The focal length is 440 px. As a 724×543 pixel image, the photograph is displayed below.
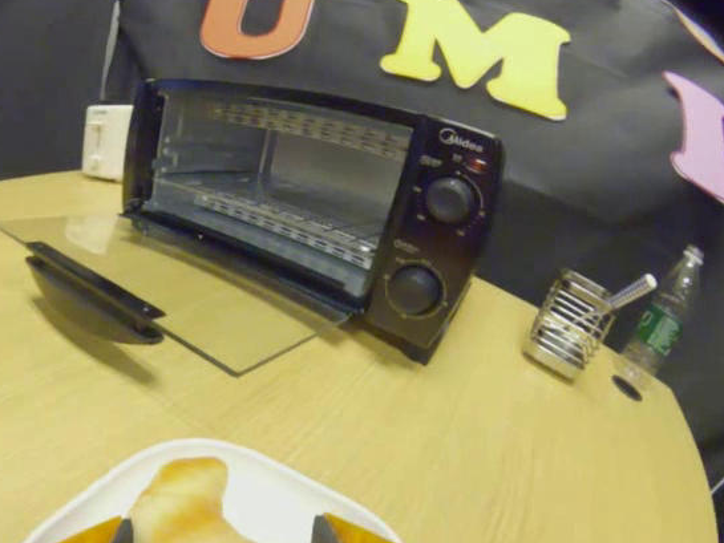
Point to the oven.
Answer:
(316, 207)

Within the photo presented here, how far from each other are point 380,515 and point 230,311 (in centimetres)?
20.0

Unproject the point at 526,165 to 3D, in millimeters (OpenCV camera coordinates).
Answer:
(316, -231, 730)

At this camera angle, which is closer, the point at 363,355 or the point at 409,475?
the point at 409,475

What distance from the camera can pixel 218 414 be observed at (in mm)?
199

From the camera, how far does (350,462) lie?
0.654 feet

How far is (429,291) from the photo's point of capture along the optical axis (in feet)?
0.959

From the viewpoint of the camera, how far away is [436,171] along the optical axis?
27.9 cm

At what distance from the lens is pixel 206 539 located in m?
0.095

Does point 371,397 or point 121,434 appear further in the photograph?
point 371,397

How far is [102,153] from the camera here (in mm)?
551

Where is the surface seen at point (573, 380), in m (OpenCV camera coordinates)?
(0.251, 0.118, 0.434)

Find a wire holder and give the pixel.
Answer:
(571, 333)

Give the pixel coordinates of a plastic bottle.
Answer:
(656, 313)

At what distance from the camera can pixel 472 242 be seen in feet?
0.914

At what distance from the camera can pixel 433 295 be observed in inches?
11.54

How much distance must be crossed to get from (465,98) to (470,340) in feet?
1.828

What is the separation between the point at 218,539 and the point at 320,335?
0.748 feet

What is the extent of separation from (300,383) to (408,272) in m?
0.113

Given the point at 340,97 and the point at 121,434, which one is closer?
the point at 121,434
